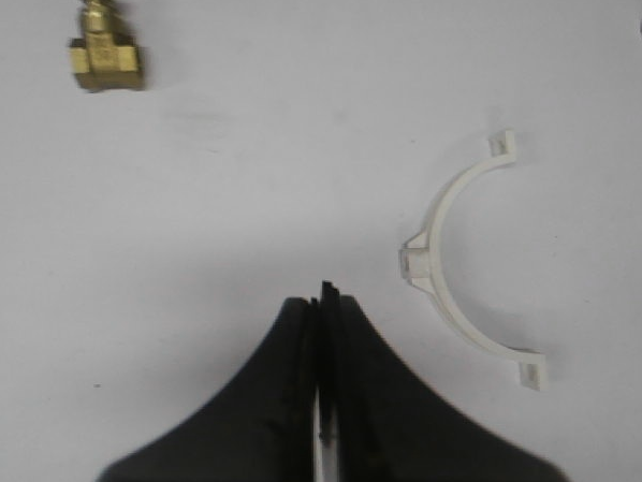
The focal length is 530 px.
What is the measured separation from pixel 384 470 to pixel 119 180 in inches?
10.73

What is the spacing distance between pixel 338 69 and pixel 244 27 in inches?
2.46

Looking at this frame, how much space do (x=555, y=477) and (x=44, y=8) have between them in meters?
0.341

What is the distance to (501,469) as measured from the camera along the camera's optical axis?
0.061 m

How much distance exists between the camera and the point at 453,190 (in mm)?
303

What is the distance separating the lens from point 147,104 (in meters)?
0.303

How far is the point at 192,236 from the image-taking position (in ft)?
0.990

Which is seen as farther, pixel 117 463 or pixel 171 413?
pixel 171 413

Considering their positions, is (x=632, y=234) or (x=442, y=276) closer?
(x=442, y=276)

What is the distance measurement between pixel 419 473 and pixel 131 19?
31.5 cm

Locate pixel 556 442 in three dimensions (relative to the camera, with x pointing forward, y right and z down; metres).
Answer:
(0.321, 0.139, 0.119)

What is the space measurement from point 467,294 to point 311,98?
15.2 cm

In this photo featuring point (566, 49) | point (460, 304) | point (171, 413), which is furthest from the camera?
point (566, 49)

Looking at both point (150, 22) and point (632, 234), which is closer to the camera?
point (150, 22)

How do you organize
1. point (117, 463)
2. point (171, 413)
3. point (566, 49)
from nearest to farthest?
point (117, 463) < point (171, 413) < point (566, 49)

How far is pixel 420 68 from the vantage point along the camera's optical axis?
1.076ft

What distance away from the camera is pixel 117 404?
0.950 ft

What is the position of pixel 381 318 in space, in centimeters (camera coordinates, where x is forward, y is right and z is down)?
(31.3, 3.6, 4.5)

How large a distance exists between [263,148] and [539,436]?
235 mm

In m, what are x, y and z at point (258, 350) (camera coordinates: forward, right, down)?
(0.098, -0.012, 0.020)

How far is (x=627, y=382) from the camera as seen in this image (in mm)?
330

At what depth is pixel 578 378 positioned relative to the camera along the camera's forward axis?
32.6 centimetres

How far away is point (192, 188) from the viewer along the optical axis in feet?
0.996
